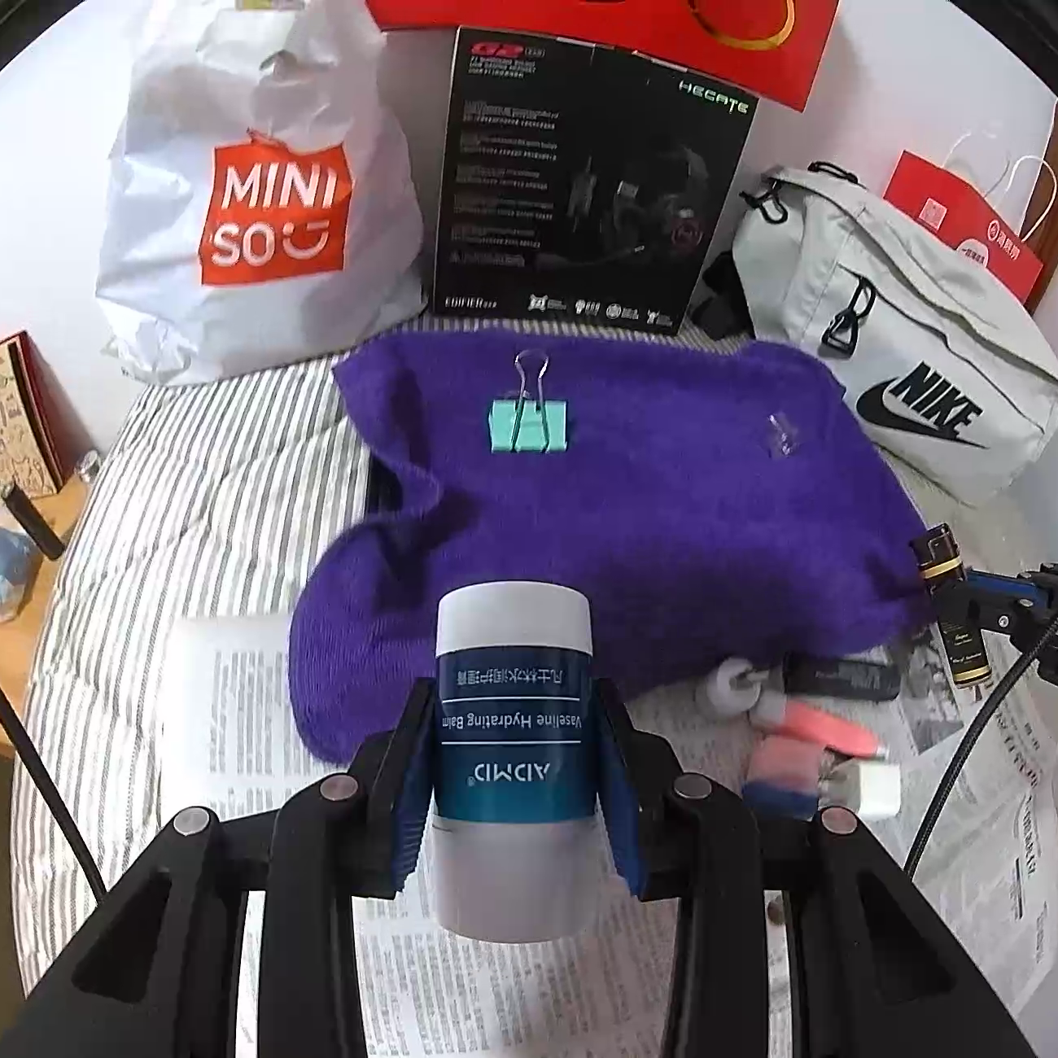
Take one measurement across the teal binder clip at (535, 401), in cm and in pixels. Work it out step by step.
Physical size ~ 3.9 cm
Endpoints: (494, 401), (564, 401)
Size in the image = 564 - 494 = 70 px
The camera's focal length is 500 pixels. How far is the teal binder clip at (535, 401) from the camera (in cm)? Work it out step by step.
Distance from the camera = focal length * physical size / size in the image = 500 * 3.9 / 70 = 27.9 cm
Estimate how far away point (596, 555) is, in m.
0.238
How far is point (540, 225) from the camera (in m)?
0.295
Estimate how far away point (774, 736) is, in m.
0.184
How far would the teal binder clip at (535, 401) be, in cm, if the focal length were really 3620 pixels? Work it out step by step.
Distance from the camera = focal length * physical size / size in the image = 3620 * 3.9 / 70 = 201.7 cm
